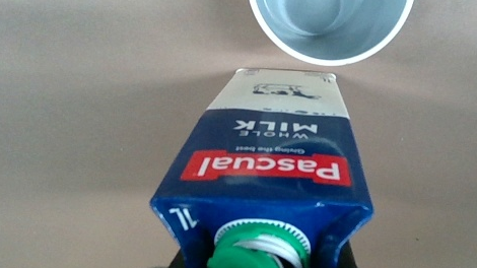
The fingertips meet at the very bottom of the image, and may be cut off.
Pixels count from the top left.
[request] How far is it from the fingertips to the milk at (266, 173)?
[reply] 0.063 meters.
